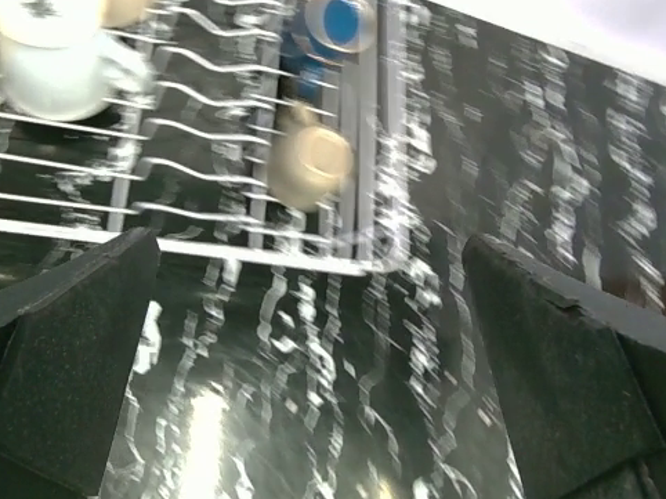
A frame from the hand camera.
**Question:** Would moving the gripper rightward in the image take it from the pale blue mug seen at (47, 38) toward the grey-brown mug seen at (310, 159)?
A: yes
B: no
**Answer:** A

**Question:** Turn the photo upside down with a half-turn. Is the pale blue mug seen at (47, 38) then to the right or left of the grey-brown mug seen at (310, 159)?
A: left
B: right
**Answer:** B

